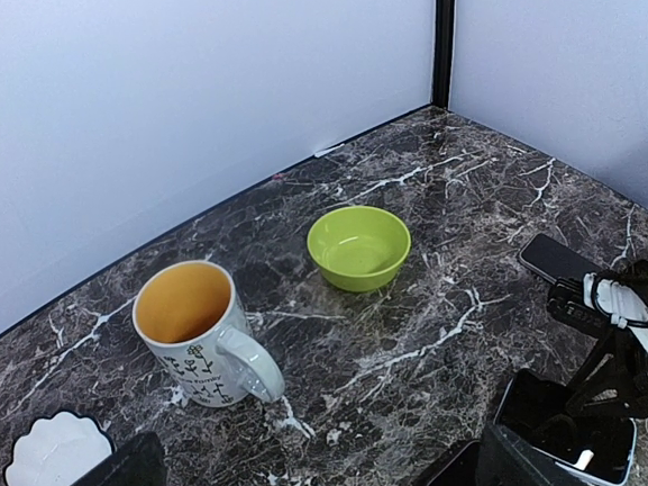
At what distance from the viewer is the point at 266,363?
0.269 m

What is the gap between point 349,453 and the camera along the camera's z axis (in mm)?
300

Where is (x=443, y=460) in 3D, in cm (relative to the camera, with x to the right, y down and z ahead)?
(10.4, 18.6, 28.5)

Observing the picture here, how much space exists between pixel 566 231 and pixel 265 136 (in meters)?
0.482

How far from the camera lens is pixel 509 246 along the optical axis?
466 mm

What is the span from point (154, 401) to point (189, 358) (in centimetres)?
12.9

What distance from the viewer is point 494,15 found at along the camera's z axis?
0.629 metres

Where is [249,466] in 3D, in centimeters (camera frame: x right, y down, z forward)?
(-6.4, 19.5, 29.5)

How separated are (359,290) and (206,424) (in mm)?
214

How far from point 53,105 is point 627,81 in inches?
34.03

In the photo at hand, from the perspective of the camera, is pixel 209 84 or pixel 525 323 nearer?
pixel 525 323

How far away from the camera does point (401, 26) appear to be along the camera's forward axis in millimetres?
667

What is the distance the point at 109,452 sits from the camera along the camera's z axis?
268 millimetres

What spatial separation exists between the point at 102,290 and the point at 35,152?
20.6cm

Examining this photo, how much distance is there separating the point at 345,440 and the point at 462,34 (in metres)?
0.794

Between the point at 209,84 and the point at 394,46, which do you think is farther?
the point at 394,46

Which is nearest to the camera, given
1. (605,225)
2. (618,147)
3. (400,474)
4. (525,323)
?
(400,474)

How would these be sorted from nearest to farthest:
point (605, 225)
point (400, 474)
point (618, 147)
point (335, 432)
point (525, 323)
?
point (400, 474) → point (335, 432) → point (525, 323) → point (605, 225) → point (618, 147)

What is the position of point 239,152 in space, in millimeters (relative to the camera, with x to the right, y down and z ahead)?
(-132, -142, 585)

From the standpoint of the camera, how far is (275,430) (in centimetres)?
32.0

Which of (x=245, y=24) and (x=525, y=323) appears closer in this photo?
(x=525, y=323)

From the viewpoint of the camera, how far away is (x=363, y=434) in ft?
1.021

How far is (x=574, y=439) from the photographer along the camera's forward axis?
0.266 metres
